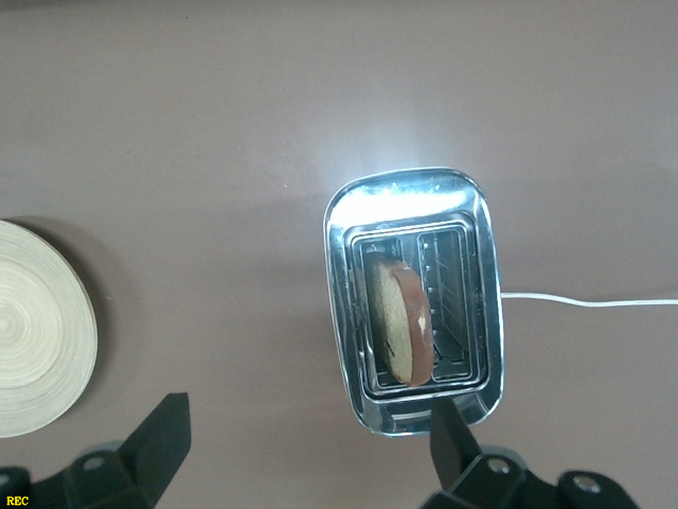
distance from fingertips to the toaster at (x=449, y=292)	12 inches.
